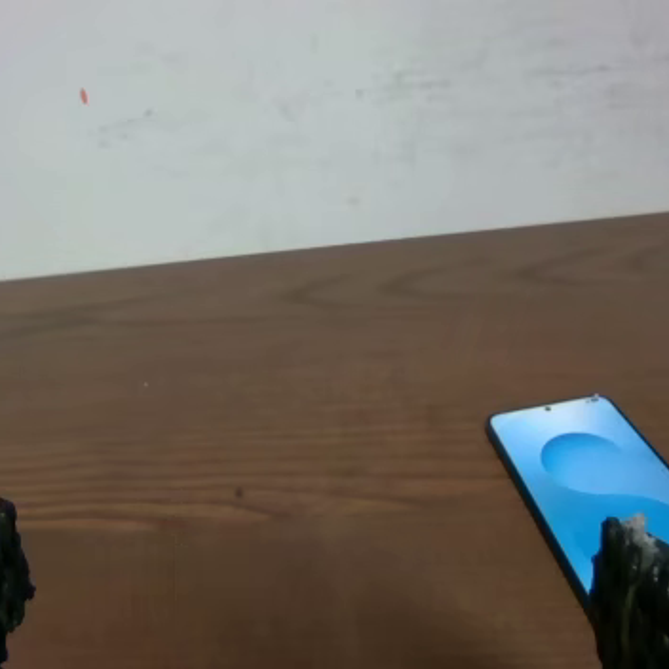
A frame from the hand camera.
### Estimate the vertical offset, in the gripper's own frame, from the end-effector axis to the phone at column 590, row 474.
down 12.3cm

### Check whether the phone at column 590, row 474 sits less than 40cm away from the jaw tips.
yep

